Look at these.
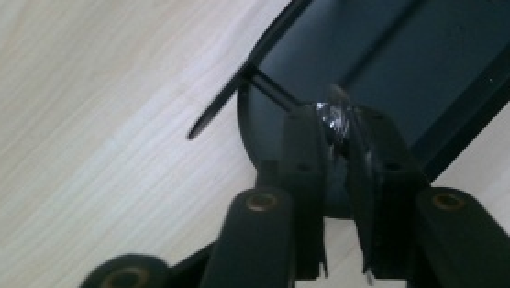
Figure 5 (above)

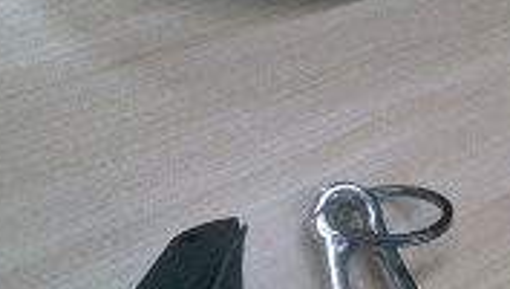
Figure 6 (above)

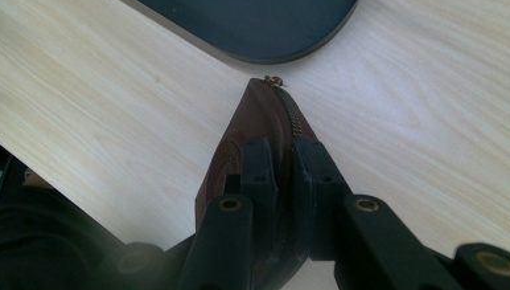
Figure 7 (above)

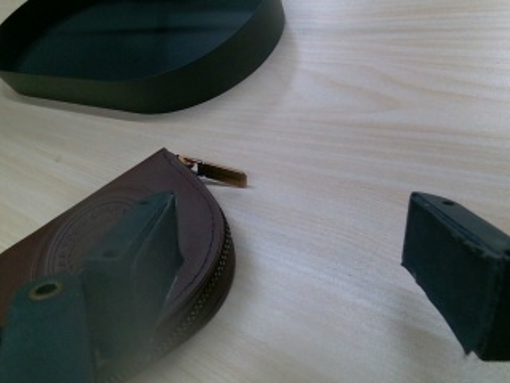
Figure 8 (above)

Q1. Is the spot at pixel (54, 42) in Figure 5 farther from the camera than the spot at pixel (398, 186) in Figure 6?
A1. yes

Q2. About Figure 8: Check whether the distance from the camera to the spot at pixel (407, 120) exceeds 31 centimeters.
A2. no

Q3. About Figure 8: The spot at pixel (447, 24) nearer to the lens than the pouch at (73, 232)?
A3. no

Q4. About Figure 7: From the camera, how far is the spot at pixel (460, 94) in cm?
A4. 21.6 centimeters

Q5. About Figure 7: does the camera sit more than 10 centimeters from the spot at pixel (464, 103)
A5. yes

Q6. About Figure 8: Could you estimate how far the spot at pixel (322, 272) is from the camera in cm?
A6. 14.5 centimeters

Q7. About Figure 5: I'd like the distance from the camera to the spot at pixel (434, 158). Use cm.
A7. 28.4 centimeters

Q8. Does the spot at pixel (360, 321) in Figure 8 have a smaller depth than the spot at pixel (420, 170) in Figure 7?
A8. yes

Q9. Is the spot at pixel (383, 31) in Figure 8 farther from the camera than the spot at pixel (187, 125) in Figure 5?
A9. no

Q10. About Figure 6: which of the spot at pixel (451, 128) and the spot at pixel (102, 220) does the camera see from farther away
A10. the spot at pixel (451, 128)

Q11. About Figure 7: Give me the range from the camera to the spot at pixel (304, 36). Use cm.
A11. 23.0 centimeters

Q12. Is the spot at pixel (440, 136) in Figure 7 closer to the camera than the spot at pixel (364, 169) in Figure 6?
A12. no

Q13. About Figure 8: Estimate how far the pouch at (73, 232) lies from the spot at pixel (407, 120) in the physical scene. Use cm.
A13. 16.9 centimeters

